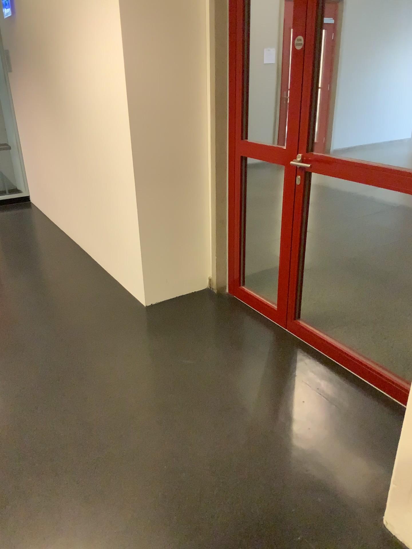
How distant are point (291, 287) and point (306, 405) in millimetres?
754

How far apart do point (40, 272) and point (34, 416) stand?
180cm

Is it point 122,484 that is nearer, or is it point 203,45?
point 122,484

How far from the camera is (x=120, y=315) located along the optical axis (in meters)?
3.06

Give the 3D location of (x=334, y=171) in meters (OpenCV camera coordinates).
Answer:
(0.63, -0.47, 2.21)

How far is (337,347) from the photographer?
2504 millimetres

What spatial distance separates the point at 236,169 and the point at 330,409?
4.98 ft

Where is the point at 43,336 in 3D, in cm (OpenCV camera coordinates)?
(-101, 42, 282)

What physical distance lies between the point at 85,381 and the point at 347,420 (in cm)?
133

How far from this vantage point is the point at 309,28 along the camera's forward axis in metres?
2.16

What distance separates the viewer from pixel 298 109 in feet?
7.59

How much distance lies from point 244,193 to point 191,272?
0.70m

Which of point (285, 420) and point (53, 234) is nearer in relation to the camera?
point (285, 420)

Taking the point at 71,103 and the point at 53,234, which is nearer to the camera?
the point at 71,103

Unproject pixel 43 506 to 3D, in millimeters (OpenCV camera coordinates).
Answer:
(-614, 900, 1723)

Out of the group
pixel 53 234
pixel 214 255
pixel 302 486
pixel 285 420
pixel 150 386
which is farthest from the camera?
pixel 53 234

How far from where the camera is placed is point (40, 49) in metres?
3.90

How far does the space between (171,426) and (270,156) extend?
5.12 feet

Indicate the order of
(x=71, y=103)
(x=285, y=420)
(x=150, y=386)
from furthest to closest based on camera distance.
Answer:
1. (x=71, y=103)
2. (x=150, y=386)
3. (x=285, y=420)

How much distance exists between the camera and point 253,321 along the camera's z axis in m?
2.95

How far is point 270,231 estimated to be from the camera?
11.9ft

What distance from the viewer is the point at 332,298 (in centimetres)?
322

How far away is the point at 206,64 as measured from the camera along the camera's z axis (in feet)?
8.88
